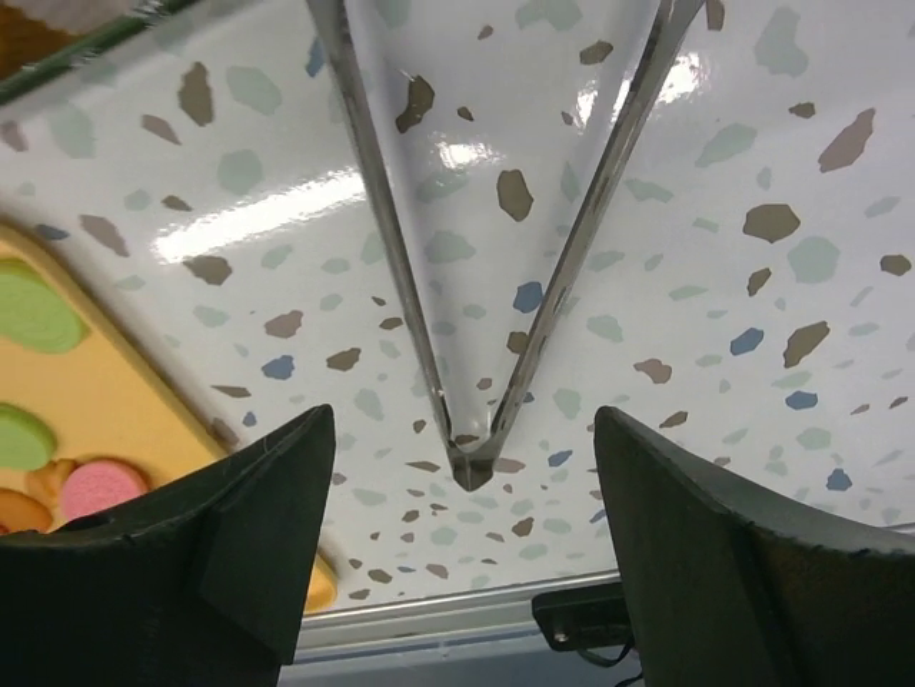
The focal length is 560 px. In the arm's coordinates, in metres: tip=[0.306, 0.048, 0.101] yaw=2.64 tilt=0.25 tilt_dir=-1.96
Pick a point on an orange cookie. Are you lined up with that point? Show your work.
Orange cookie: at (23, 514)
Where the gripper would land: (473, 259)
Gap right in the picture: about -0.266 m
Gap up in the picture: about -0.166 m
Picture right, in the arm's axes = (cos(yaw), sin(yaw)) = (cos(2.64), sin(2.64)) = (-0.877, 0.481)
Picture up, in the arm's axes = (-sin(yaw), cos(yaw)) = (-0.481, -0.877)
Move = gap right * picture right + gap up * picture up = -0.266 * (-0.877, 0.481) + (-0.166) * (-0.481, -0.877) = (0.313, 0.018) m
Target = tip + move = (0.306, 0.048) + (0.313, 0.018) = (0.619, 0.066) m
Distance to move = sqrt(0.313^2 + 0.018^2) = 0.314 m
Lined up (within 0.02 m)? 0.314 >= 0.02, so no
